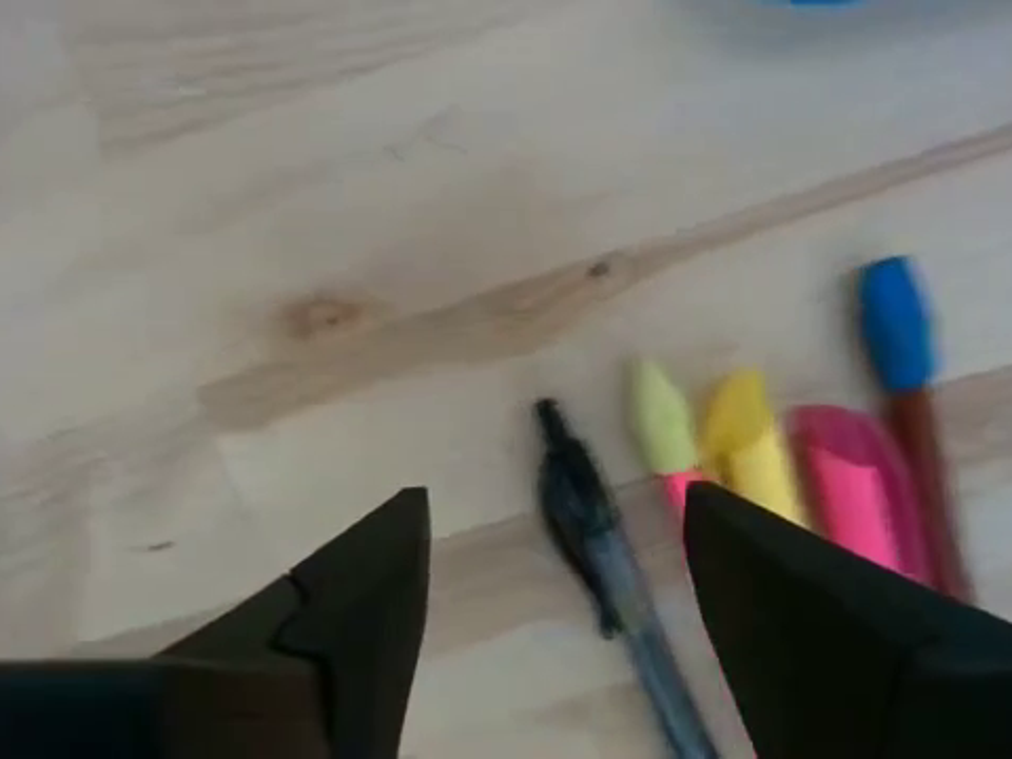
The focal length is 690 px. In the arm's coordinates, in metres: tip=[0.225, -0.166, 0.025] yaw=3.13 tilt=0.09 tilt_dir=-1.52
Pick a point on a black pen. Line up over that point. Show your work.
Black pen: at (631, 601)
Going straight down, the gripper lands at: (535, 420)
Offset right in the image ~ 0.022 m
Offset up in the image ~ -0.042 m
Image right, in the arm's axes = (cos(yaw), sin(yaw)) = (cos(3.13), sin(3.13)) = (-1.000, 0.012)
Image up, in the arm's axes = (-sin(yaw), cos(yaw)) = (-0.012, -1.000)
Move = offset right * image right + offset up * image up = 0.022 * (-1.000, 0.012) + (-0.042) * (-0.012, -1.000) = (-0.021, 0.042) m
Goal = tip + move = (0.225, -0.166) + (-0.021, 0.042) = (0.204, -0.124) m
Length of the move = sqrt((-0.021)**2 + 0.042**2) = 0.047 m
Lined up already (within 0.02 m)? 0.047 >= 0.02, so no
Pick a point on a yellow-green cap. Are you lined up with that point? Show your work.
Yellow-green cap: at (663, 414)
Going straight down, the gripper lands at: (535, 420)
Offset right in the image ~ 0.028 m
Offset up in the image ~ 0.001 m
Image right, in the arm's axes = (cos(yaw), sin(yaw)) = (cos(3.13), sin(3.13)) = (-1.000, 0.012)
Image up, in the arm's axes = (-sin(yaw), cos(yaw)) = (-0.012, -1.000)
Move = offset right * image right + offset up * image up = 0.028 * (-1.000, 0.012) + 0.001 * (-0.012, -1.000) = (-0.028, -0.001) m
Goal = tip + move = (0.225, -0.166) + (-0.028, -0.001) = (0.197, -0.167) m
Length of the move = sqrt((-0.028)**2 + (-0.001)**2) = 0.028 m
Lined up (within 0.02 m)? 0.028 >= 0.02, so no
